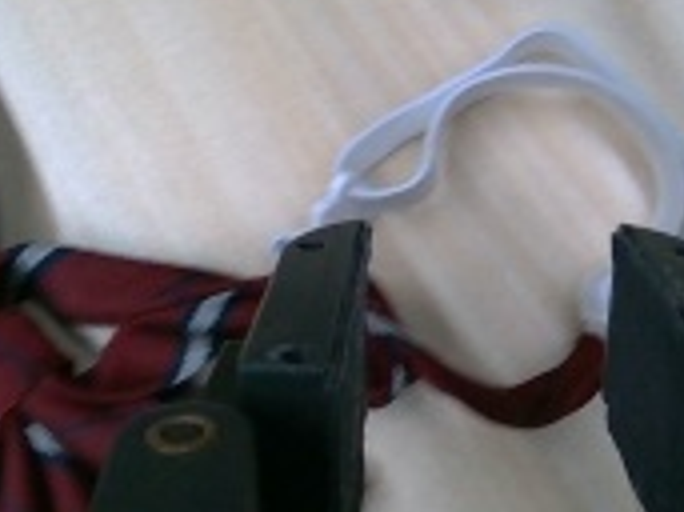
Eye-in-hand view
measured depth of the spot at pixel [522, 26] (cm):
16.3
the spot at pixel [158, 442] / the spot at pixel [526, 38] distance (cm):
11.5
range to the spot at pixel [122, 114] (cm):
17.0
further back: the spot at pixel [186, 26] or the spot at pixel [290, 306]:
spot at pixel [186, 26]
the spot at pixel [74, 94] depth (from camera) (cm):
17.2
farther one between the spot at pixel [158, 442] and the spot at pixel [526, 38]:
spot at pixel [526, 38]
direct distance the spot at pixel [122, 114]–the spot at pixel [290, 306] (cm):
9.9
